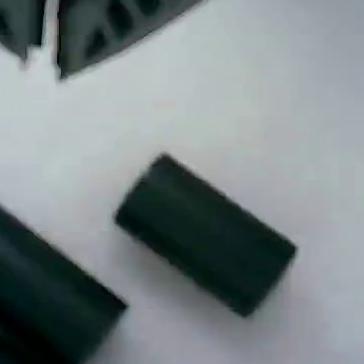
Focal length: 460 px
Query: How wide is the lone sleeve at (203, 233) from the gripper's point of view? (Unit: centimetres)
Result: 3.8 cm.
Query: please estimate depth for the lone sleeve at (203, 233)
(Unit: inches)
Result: 7.4 in.
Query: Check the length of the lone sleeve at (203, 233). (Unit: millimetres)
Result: 71 mm.
